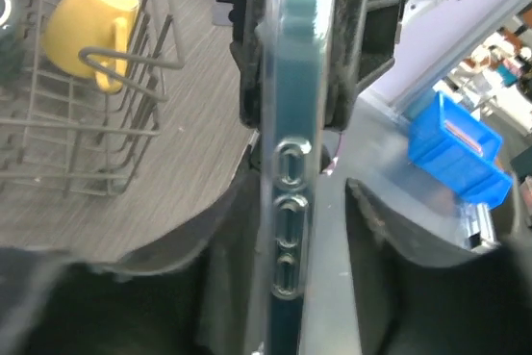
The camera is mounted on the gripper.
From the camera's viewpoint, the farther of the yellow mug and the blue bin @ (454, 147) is the blue bin.
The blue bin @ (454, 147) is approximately 24.9 centimeters in width.
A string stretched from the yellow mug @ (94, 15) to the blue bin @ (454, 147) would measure 66.5 centimeters.
